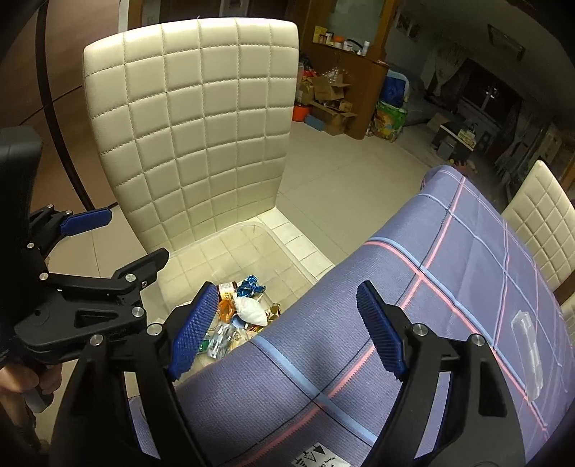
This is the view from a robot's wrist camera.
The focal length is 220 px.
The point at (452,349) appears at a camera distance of 6 cm.
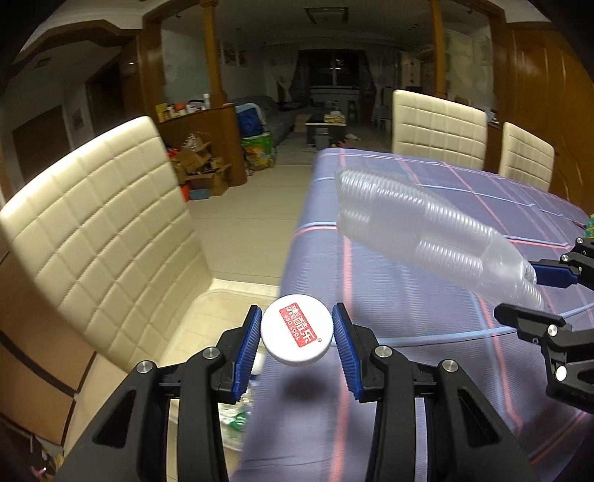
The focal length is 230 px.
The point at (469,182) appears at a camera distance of 43 cm.
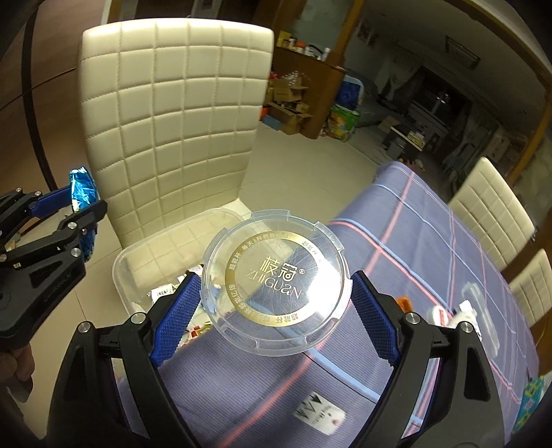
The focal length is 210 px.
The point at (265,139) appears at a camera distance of 194 cm.
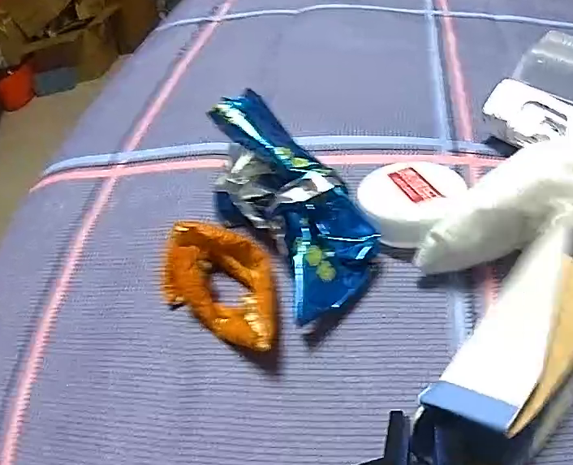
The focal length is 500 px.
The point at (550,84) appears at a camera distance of 23 cm.
